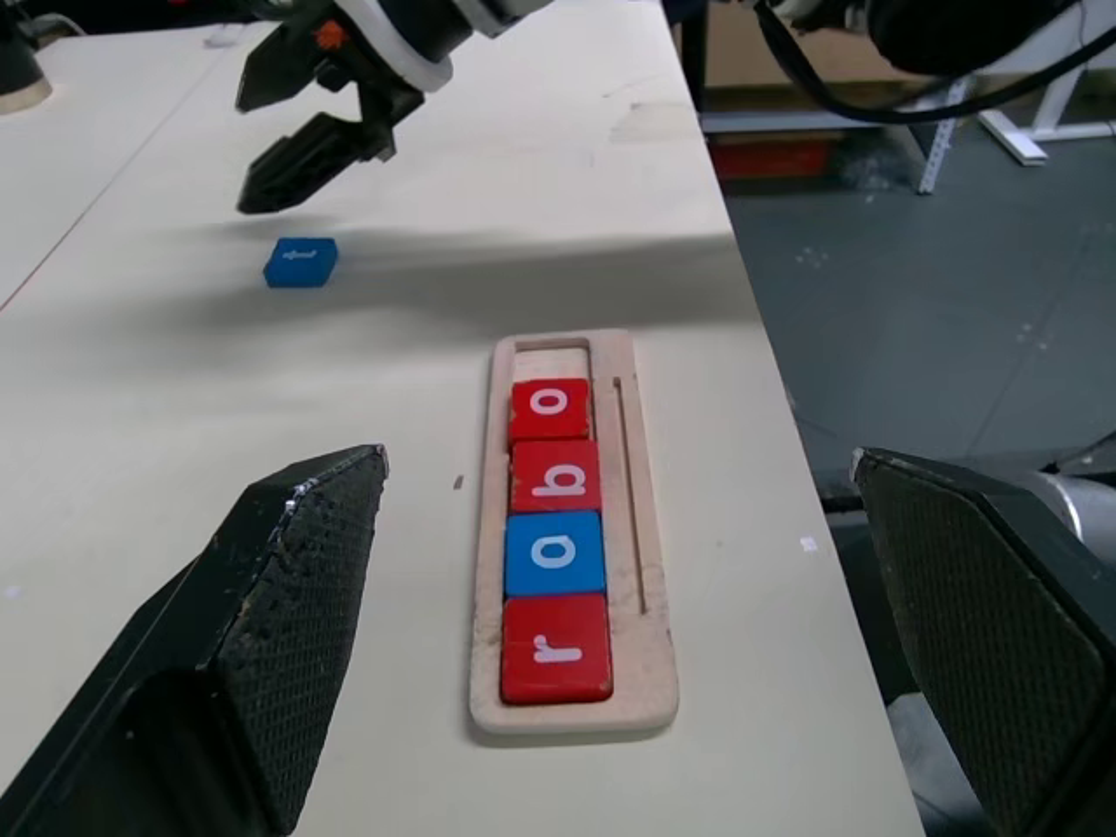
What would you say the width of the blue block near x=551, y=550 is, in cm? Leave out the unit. 3.1
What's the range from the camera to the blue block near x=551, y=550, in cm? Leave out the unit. 22.5
